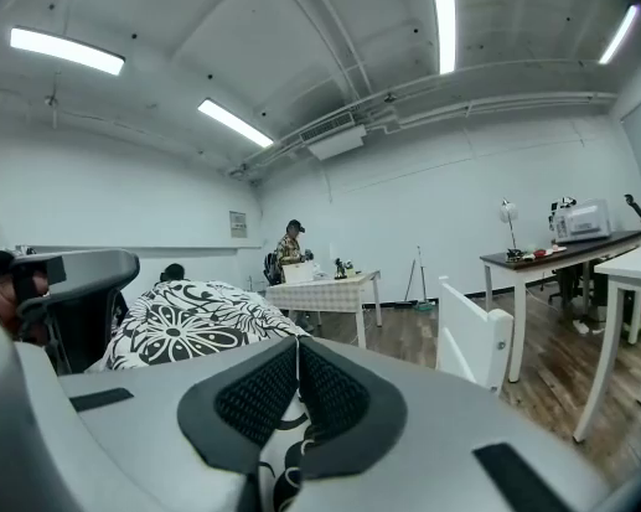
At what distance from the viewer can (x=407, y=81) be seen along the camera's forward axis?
2.24m

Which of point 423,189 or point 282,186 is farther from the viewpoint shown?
point 282,186

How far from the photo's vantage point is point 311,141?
9.012 ft

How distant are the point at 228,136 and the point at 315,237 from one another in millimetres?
2487

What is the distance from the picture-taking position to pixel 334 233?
3473 millimetres

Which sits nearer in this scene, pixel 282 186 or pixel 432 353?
pixel 432 353

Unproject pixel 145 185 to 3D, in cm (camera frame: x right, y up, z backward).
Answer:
(-255.6, 101.5, -191.9)

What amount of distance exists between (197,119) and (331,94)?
7.058 ft

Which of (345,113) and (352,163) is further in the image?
(352,163)

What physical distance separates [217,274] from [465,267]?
13.624ft

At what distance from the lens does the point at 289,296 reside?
70.93 inches

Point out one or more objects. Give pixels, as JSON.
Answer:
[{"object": "cushion", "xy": [190, 316]}, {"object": "backrest", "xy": [475, 336]}]

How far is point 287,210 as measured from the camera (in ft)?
12.69

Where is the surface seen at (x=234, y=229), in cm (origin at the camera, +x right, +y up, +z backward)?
(-171.4, 51.2, -345.4)

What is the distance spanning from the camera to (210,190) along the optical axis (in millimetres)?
2977

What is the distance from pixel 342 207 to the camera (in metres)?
3.37

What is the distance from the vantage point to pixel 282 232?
12.950ft

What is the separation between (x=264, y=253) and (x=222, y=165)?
2.14m
